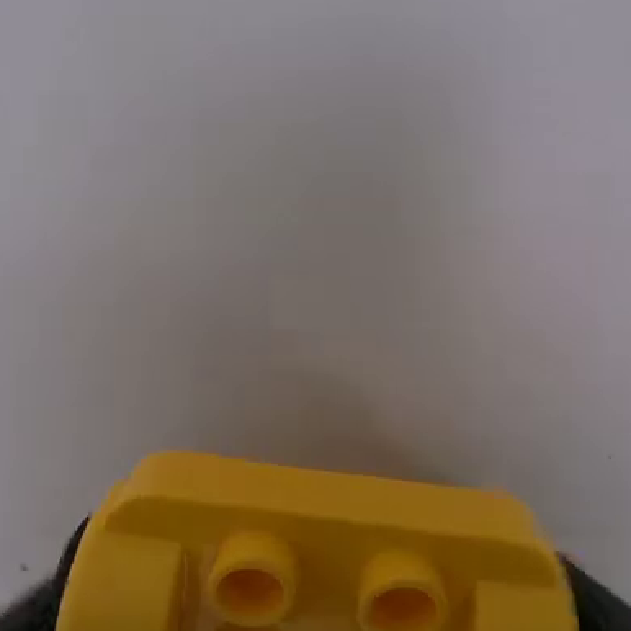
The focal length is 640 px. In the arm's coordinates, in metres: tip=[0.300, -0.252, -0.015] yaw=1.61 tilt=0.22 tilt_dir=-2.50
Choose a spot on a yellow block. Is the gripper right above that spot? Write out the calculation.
Yellow block: at (322, 494)
Where the gripper would land: (314, 592)
Gap right in the picture ≈ 0.003 m
Gap up in the picture ≈ 0.023 m
Picture right, in the arm's axes = (cos(yaw), sin(yaw)) = (cos(1.61), sin(1.61)) = (-0.039, 0.999)
Picture up, in the arm's axes = (-sin(yaw), cos(yaw)) = (-0.999, -0.039)
Move = gap right · picture right + gap up · picture up = 0.003 · (-0.039, 0.999) + 0.023 · (-0.999, -0.039) = (-0.023, 0.002) m
New position = tip + move = (0.300, -0.252) + (-0.023, 0.002) = (0.277, -0.250) m
Length of the move = √((-0.023)² + 0.002²) = 0.023 m
Lined up (within 0.02 m)? 0.023 ≥ 0.02, so no
